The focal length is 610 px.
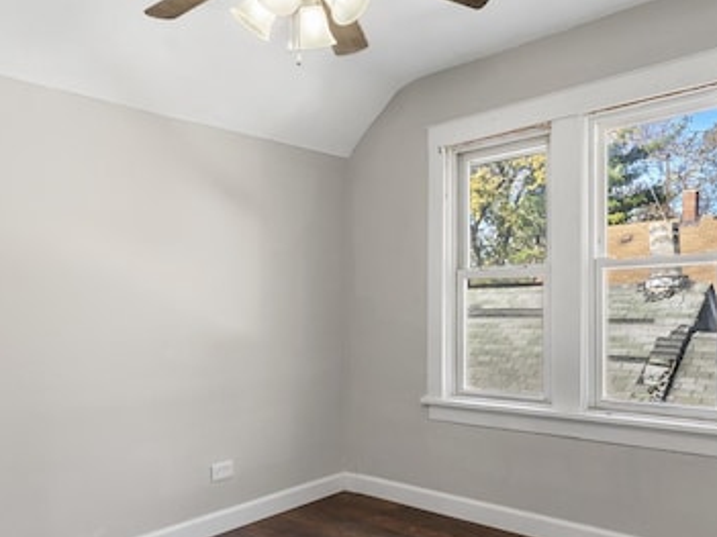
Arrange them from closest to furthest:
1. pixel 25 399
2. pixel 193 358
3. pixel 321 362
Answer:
pixel 25 399, pixel 193 358, pixel 321 362

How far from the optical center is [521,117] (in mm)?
3233

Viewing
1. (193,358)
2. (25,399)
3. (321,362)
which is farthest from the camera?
(321,362)

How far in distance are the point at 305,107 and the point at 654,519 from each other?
2.82 meters

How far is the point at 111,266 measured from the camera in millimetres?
2945

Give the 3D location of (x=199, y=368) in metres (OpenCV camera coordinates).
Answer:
(-0.84, 0.54, 3.27)

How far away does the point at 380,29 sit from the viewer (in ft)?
10.2

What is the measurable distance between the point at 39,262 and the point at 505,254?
91.3 inches

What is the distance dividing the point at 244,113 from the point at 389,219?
1077 mm

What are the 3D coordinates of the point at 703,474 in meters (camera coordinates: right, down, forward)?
(1.51, 0.90, 2.53)

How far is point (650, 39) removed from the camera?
2.80 meters

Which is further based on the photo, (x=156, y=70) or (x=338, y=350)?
(x=338, y=350)

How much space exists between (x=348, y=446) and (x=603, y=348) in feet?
6.04

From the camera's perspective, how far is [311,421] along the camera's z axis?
383 centimetres

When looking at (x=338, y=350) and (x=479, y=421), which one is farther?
(x=338, y=350)

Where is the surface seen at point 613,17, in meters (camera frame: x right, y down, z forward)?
(1.23, -1.19, 2.92)

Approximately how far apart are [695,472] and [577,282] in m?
1.01

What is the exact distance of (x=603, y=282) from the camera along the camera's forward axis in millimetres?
2959

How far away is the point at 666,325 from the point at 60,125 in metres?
2.91

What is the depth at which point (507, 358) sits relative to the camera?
338cm

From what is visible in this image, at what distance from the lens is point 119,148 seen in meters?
3.00

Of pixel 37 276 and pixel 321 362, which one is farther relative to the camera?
pixel 321 362

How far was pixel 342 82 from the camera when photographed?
3.58 metres
